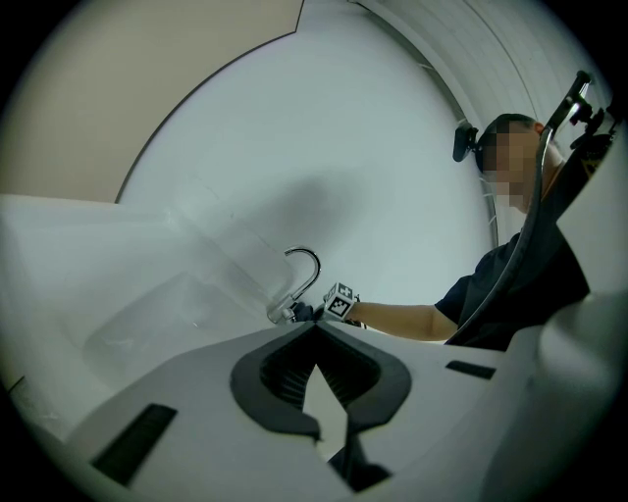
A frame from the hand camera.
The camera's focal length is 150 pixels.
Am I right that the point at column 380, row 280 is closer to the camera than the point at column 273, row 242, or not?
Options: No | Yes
No
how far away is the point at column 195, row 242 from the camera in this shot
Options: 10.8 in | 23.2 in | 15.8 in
15.8 in
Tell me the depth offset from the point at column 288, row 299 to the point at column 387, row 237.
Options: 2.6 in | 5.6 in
5.6 in
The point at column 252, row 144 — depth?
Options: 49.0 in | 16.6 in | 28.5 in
16.6 in
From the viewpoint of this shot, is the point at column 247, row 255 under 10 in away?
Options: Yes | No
No
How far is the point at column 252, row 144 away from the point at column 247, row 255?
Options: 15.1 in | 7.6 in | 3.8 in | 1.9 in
15.1 in
